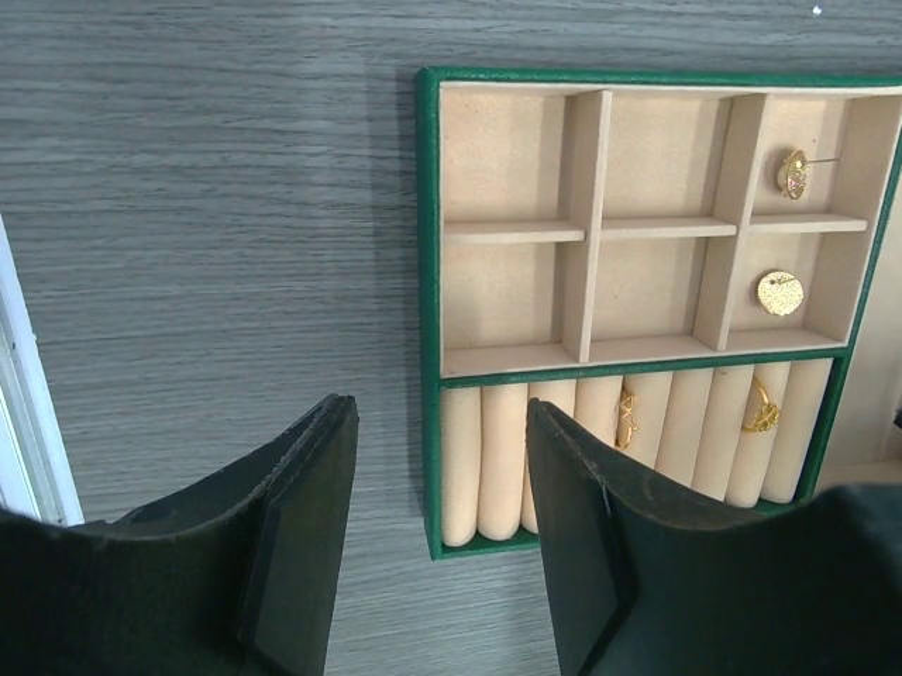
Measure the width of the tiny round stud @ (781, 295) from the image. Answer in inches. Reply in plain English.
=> Around 0.6 in, I'd say.
